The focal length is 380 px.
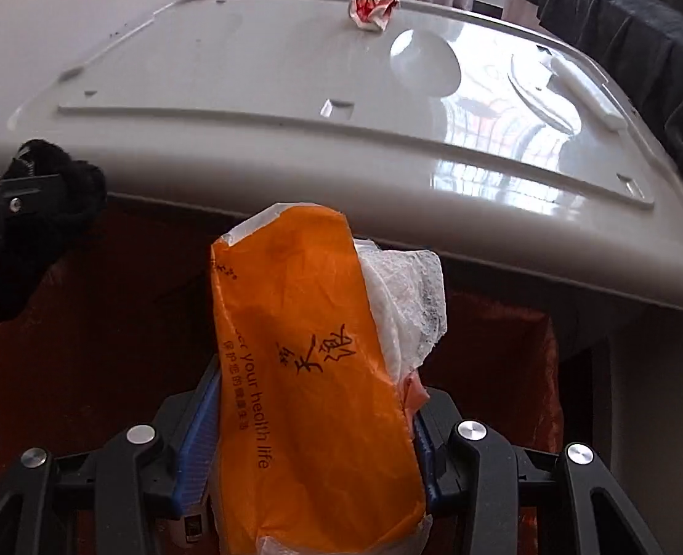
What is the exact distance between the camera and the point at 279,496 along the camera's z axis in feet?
0.279

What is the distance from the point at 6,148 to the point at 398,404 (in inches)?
12.86

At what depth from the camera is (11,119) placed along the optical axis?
22.4 centimetres

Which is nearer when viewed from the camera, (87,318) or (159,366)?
(87,318)

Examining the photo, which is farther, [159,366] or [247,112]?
[159,366]

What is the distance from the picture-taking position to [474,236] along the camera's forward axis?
0.182 metres

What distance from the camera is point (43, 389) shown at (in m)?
0.224

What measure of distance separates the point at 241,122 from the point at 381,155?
92 mm

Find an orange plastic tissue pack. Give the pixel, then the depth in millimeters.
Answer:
(310, 384), 91 millimeters

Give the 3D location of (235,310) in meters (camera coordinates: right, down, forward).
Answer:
(-0.032, 0.010, 0.113)

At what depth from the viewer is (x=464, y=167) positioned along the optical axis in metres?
0.208

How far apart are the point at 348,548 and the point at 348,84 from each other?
0.926 feet

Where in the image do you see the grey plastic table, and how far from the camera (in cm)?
(242, 87), 25.1 cm

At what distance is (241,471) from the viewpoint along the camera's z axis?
8.9 cm

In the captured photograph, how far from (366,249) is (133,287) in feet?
0.810

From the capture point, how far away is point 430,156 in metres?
0.212

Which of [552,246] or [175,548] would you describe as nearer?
[552,246]

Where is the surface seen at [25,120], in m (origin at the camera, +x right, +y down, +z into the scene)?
(-0.282, -0.142, 0.231)

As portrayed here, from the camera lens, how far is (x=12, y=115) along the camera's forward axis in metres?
0.226
